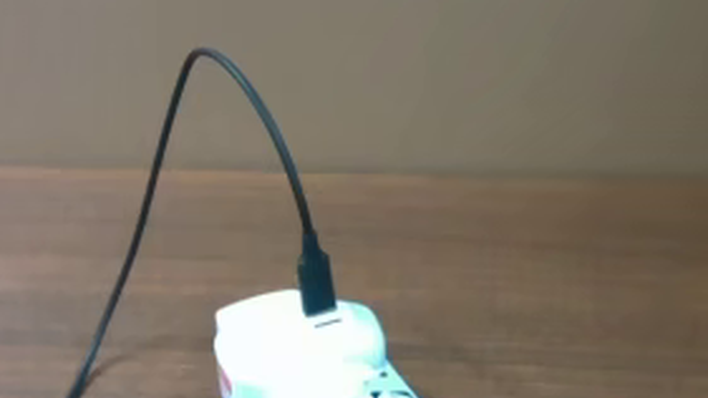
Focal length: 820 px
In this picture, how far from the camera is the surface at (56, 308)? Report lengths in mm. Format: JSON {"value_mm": 480}
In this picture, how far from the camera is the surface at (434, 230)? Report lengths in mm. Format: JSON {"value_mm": 549}
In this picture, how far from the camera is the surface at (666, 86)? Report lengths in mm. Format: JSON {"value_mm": 586}
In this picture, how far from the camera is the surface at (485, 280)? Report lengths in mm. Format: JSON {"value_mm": 486}
